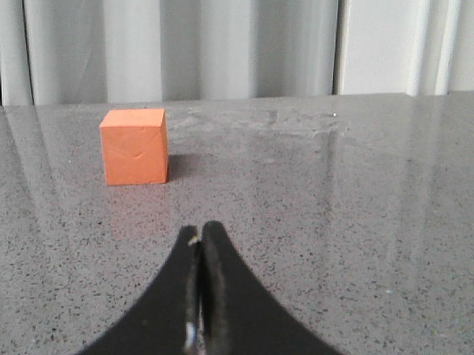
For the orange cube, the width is 6 centimetres.
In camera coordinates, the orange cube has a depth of 40 centimetres.
